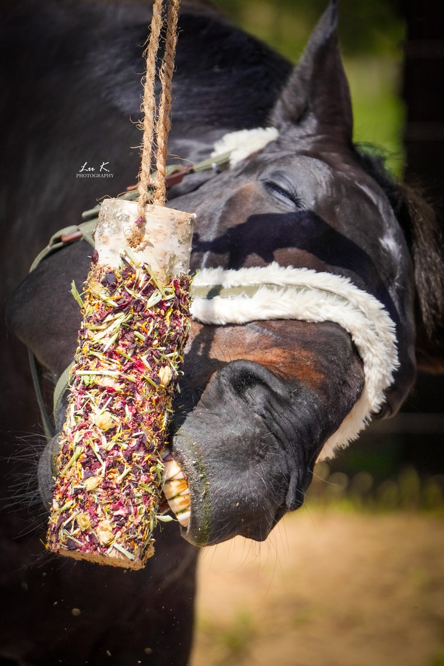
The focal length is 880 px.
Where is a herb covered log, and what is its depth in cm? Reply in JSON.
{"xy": [122, 388], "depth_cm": 76.8}
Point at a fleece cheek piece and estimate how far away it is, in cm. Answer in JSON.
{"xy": [313, 308], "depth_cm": 95.1}
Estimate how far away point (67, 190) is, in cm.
136.5
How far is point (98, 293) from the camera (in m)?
0.777
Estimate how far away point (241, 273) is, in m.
0.975
